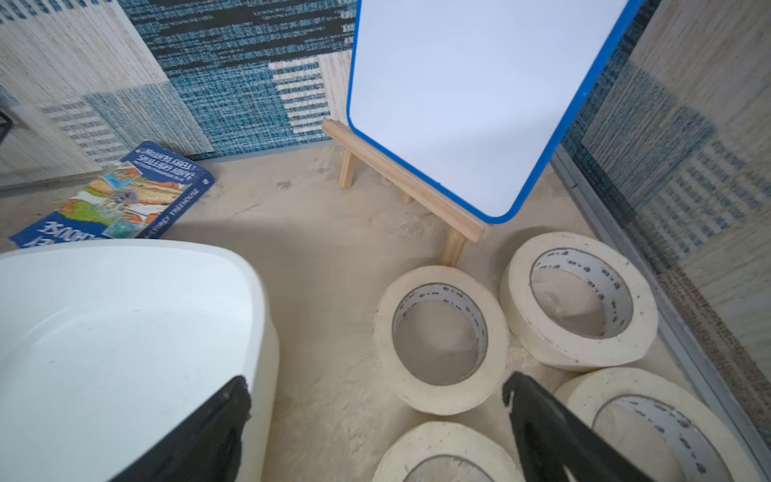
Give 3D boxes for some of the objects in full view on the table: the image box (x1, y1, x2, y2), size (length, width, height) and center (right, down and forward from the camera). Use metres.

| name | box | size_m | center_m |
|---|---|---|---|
| masking tape roll | [500, 232, 658, 372] | [0.119, 0.111, 0.037] | [0.169, 0.052, 0.256] |
| wooden easel | [322, 119, 487, 267] | [0.206, 0.045, 0.090] | [0.002, -0.035, 0.297] |
| masking tape roll | [373, 266, 508, 415] | [0.111, 0.111, 0.037] | [0.048, 0.082, 0.248] |

